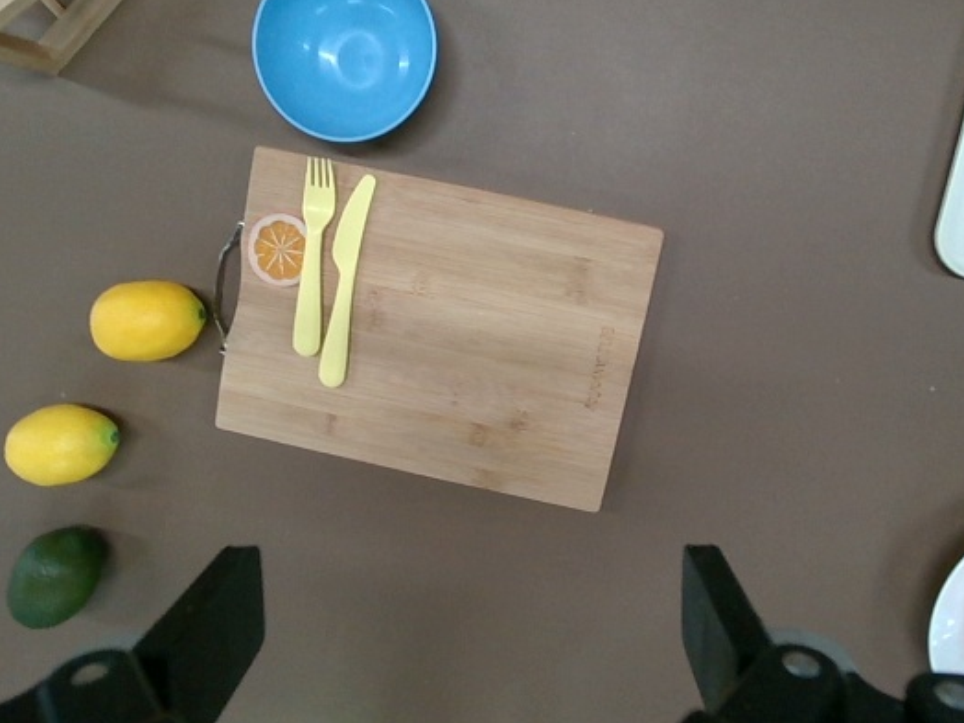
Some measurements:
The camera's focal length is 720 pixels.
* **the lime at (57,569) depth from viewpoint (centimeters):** 57.6
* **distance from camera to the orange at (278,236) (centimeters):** 56.9
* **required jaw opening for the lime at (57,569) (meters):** 0.065
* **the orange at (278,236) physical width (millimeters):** 44
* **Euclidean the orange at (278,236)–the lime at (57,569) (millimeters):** 328
